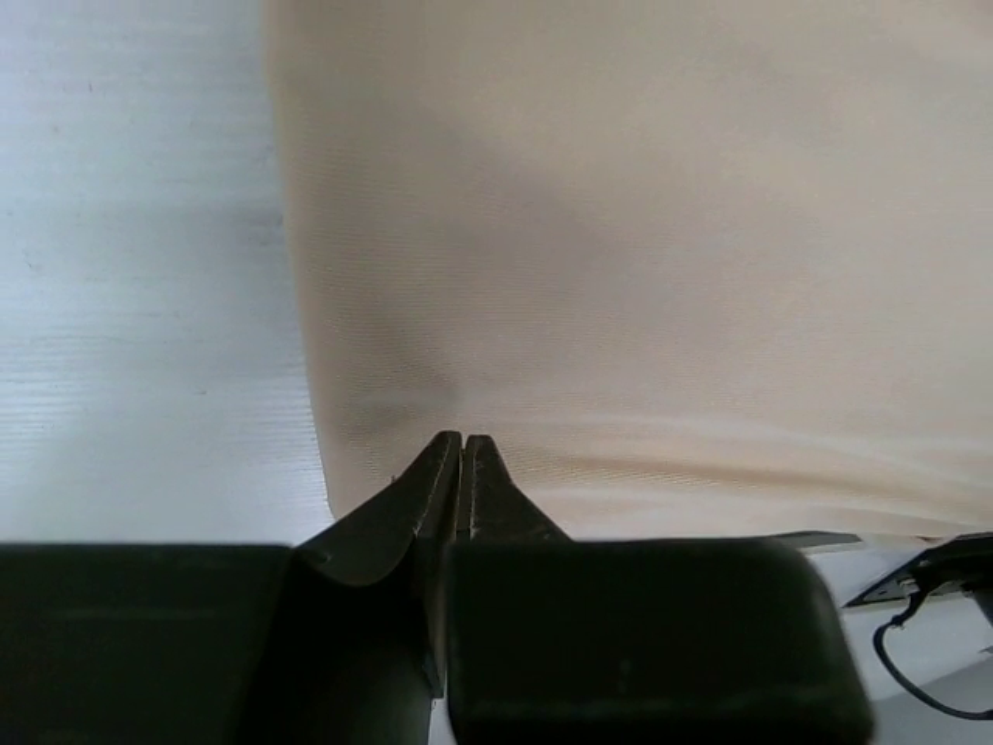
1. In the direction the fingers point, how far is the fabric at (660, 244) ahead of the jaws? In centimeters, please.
4.6 cm.
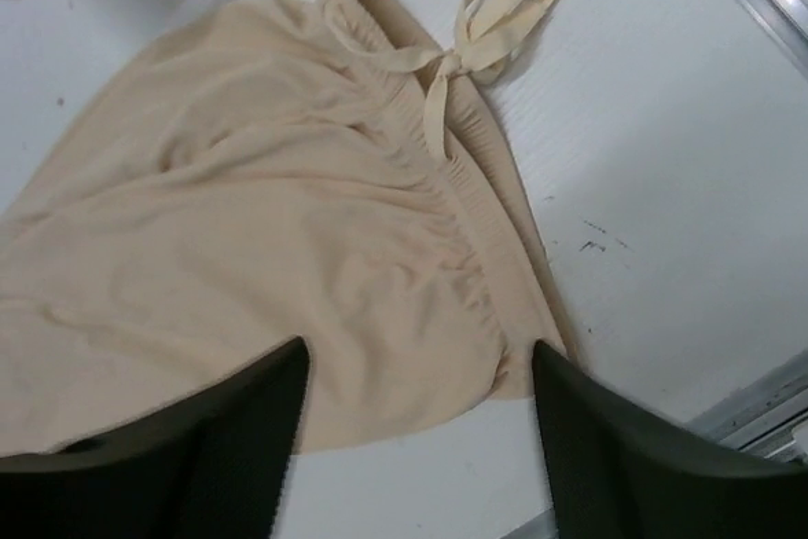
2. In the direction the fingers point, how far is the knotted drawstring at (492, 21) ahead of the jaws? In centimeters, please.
25.3 cm.
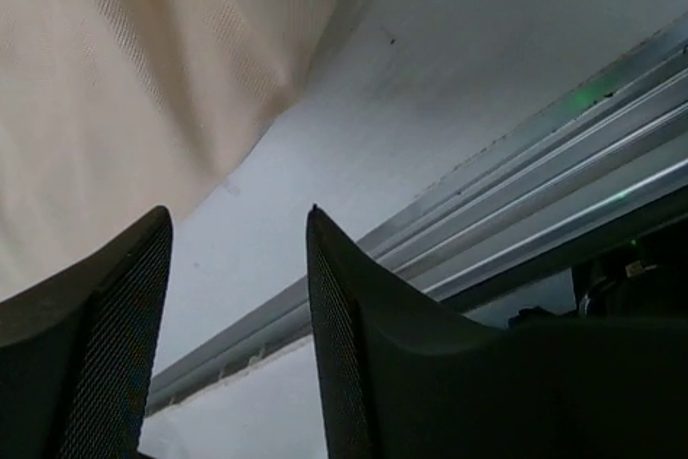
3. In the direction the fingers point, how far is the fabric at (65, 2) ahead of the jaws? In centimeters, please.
5.5 cm.
